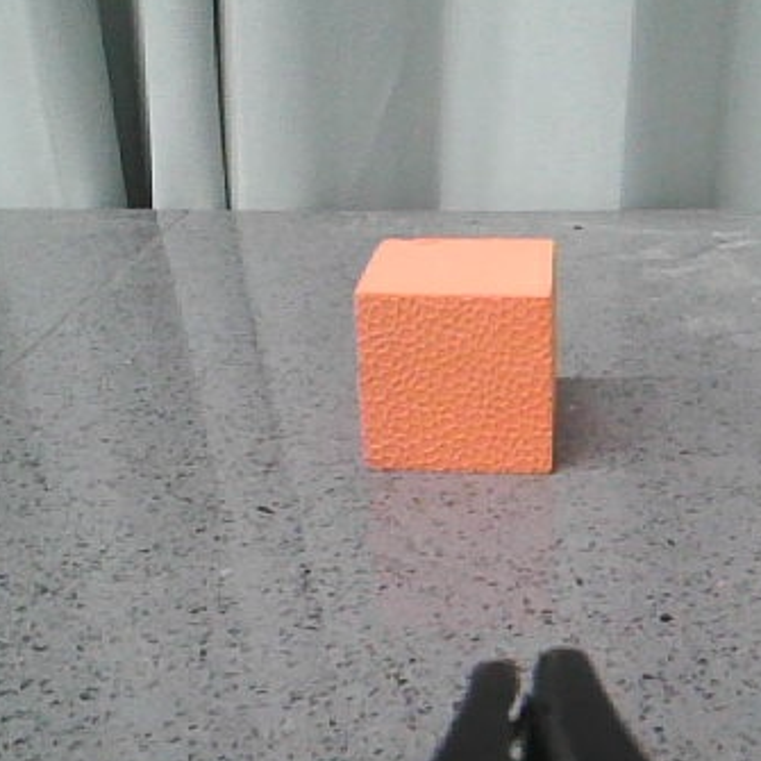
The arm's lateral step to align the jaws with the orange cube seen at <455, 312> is 1.0 in left.
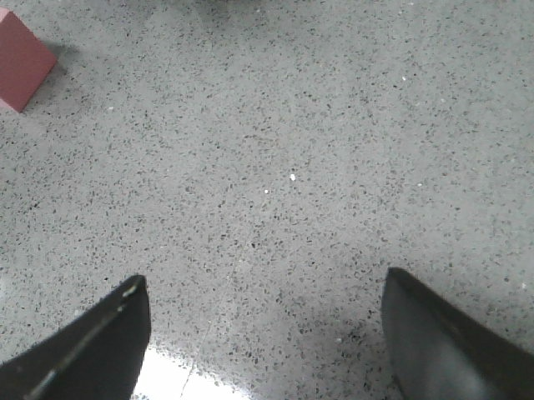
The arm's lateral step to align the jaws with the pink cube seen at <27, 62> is 8.0 in left.
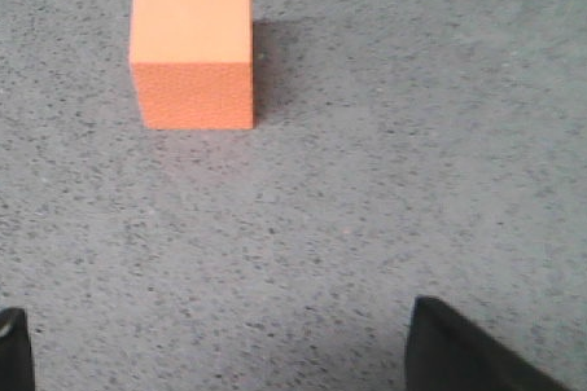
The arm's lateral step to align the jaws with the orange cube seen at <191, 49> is 0.7 in left.
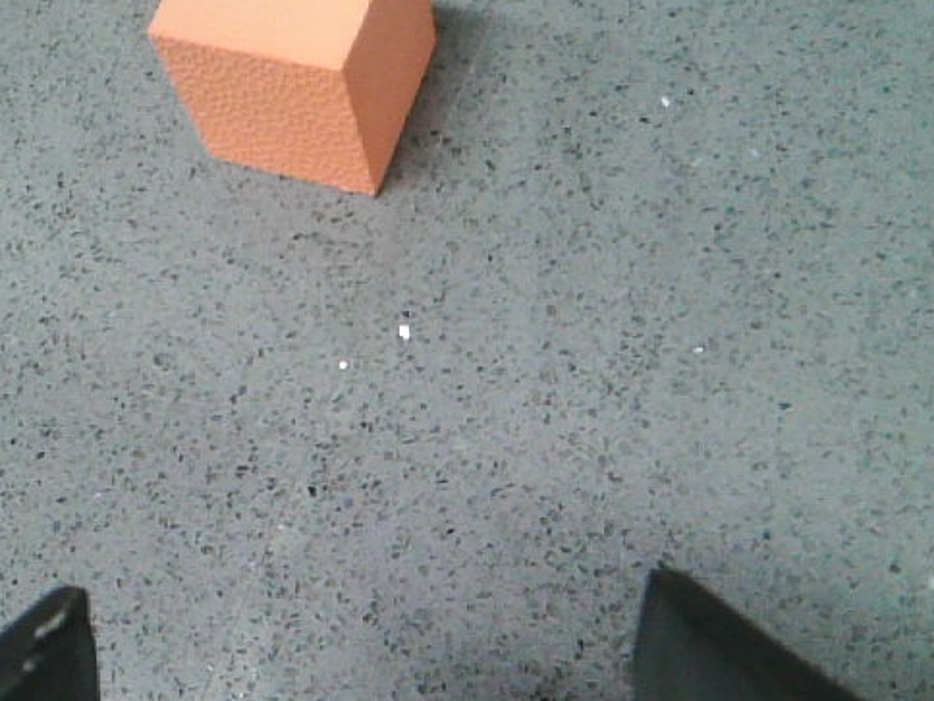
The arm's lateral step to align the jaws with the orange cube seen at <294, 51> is 0.9 in left.
